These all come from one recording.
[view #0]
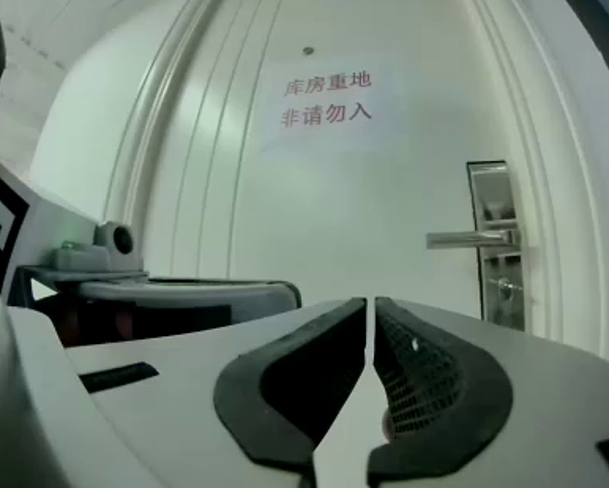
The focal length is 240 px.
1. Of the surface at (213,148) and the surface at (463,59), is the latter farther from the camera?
no
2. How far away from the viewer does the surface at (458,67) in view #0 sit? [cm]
approximately 29.2 centimetres
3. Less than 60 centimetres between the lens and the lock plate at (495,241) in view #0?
yes
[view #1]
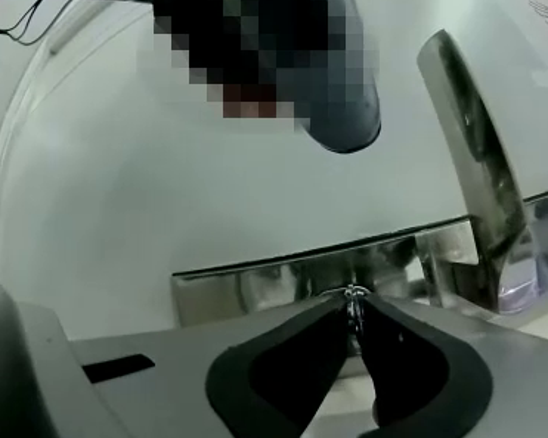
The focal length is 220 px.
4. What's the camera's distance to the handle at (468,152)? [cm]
approximately 6.3 centimetres
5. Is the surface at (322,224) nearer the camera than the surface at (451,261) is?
no
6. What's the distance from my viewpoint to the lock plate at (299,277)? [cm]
approximately 14.8 centimetres
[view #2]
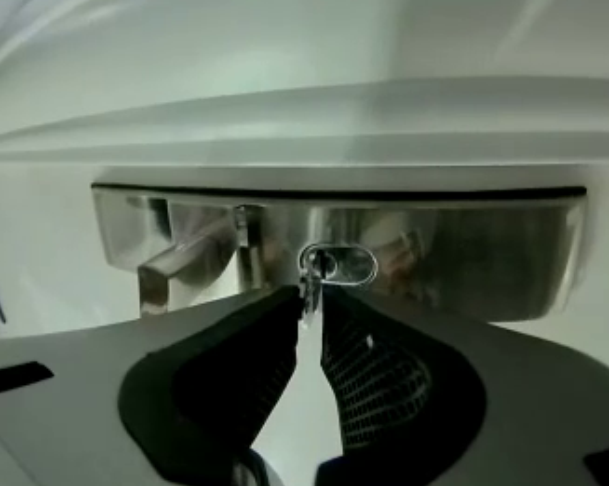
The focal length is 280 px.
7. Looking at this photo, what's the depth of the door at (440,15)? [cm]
approximately 7.1 centimetres
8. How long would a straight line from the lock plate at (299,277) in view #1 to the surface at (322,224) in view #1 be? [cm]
approximately 3.8 centimetres
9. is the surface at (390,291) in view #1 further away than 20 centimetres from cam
no
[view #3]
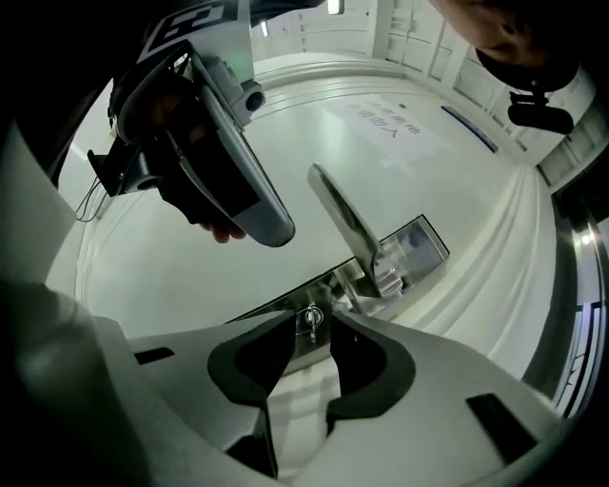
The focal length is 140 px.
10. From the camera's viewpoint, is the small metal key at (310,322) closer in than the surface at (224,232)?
no
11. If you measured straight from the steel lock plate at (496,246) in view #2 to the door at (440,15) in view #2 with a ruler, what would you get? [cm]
approximately 11.1 centimetres
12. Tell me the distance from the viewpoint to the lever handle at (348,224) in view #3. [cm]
approximately 11.0 centimetres
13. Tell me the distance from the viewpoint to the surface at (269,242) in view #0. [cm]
approximately 40.8 centimetres
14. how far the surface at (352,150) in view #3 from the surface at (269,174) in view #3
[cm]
approximately 15.7 centimetres
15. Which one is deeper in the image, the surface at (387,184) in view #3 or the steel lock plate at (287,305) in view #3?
the surface at (387,184) in view #3
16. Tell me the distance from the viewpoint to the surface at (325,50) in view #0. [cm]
approximately 38.7 centimetres
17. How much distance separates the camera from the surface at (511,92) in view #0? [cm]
approximately 23.1 centimetres
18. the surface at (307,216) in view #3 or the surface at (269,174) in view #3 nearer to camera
the surface at (307,216) in view #3
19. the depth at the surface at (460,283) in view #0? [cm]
approximately 30.1 centimetres
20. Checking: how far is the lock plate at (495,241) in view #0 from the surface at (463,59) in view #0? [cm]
approximately 34.4 centimetres
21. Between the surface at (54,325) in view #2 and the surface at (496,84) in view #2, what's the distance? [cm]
approximately 54.2 centimetres
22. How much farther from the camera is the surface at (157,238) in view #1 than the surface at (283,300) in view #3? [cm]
4.3 centimetres
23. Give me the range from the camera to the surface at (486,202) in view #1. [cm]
approximately 5.8 centimetres
